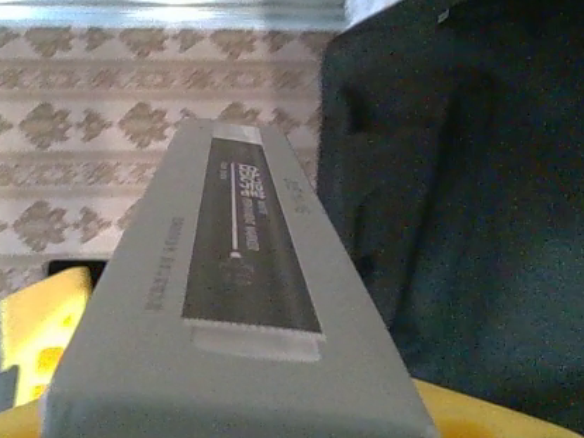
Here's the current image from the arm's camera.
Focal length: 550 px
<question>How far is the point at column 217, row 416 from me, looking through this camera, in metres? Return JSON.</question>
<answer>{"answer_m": 0.052}</answer>
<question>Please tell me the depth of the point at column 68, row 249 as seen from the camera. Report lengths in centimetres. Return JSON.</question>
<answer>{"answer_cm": 70.0}</answer>
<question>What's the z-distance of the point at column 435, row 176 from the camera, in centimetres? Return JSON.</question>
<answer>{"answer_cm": 34.7}</answer>
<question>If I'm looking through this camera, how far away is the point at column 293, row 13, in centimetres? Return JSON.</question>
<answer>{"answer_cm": 81.5}</answer>
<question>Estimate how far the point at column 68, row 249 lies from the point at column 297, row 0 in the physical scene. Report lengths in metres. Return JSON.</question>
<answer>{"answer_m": 0.489}</answer>
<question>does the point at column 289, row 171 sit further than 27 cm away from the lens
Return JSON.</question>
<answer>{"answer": false}</answer>
